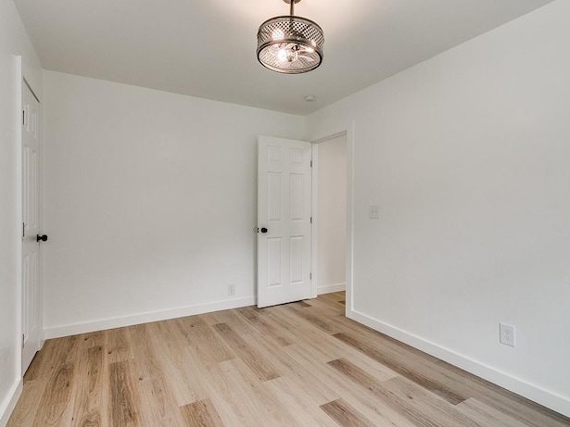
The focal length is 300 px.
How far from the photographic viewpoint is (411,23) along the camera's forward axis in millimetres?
2014

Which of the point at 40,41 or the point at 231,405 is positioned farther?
the point at 40,41

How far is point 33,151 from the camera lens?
236cm

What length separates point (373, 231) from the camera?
3.01 meters

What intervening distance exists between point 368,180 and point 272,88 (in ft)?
4.43

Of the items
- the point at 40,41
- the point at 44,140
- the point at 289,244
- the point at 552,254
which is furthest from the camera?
the point at 289,244

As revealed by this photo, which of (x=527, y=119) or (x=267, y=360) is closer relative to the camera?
(x=527, y=119)

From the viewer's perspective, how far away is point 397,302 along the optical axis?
109 inches

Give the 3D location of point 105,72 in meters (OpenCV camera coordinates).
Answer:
(-1.64, -1.28, 2.74)

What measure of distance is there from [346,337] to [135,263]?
2193 millimetres

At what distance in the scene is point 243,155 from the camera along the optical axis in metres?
3.66

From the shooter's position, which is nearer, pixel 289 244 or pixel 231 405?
pixel 231 405

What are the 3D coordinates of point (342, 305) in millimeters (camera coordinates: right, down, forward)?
(704, 1126, 3741)

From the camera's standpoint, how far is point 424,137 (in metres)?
2.54

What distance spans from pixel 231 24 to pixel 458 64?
1.68 m

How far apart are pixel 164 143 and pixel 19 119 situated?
1.37 meters

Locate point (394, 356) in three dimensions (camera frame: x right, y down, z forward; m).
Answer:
(0.87, 1.14, 2.44)

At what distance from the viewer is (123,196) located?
3.02 m

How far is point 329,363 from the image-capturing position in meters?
2.32

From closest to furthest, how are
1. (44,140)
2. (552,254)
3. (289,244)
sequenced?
(552,254)
(44,140)
(289,244)

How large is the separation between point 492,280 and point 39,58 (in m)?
3.89

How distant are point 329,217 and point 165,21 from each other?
2989mm

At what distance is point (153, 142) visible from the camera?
3.15m
